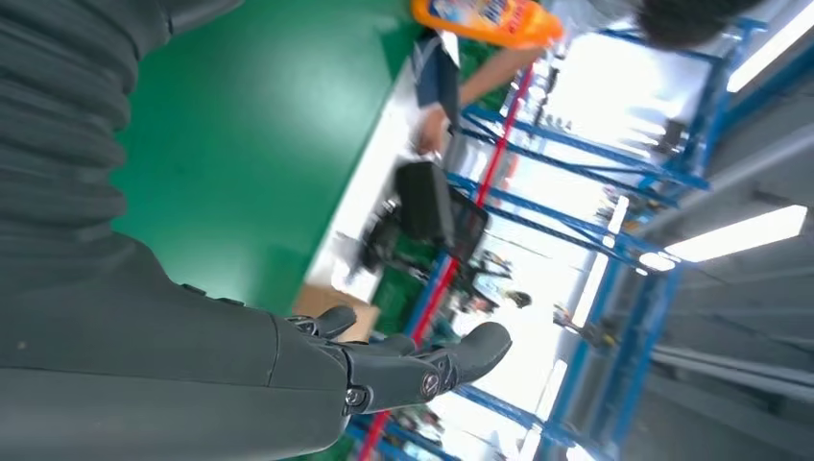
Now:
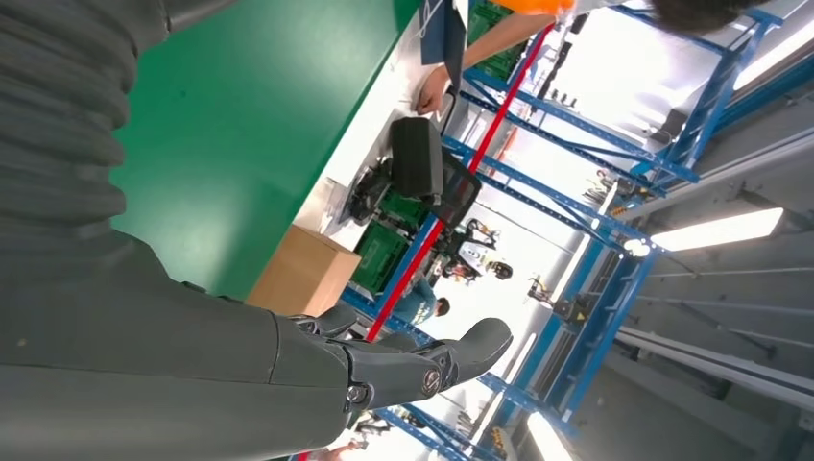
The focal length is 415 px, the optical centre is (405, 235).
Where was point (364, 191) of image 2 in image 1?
[374, 239]
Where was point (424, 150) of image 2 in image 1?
[430, 191]
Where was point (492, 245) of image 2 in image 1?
[508, 274]
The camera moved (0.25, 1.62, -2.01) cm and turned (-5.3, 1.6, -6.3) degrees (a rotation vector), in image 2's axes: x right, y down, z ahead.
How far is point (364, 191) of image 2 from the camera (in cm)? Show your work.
In image 1: (374, 239)
Lens distortion: small
Without the rotation = (374, 239) rotated by (5.3, -1.6, 6.3) degrees = (364, 196)
Shift in y = 196 - 191 = 5 px, too small to triangulate
Estimated depth ≈ 106.0 cm
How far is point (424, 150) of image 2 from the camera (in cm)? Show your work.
In image 1: (430, 191)
Lens distortion: small
Without the rotation = (430, 191) rotated by (5.3, -1.6, 6.3) degrees = (426, 154)
Shift in y = 154 - 150 = 4 px, too small to triangulate
Estimated depth ≈ 106.9 cm
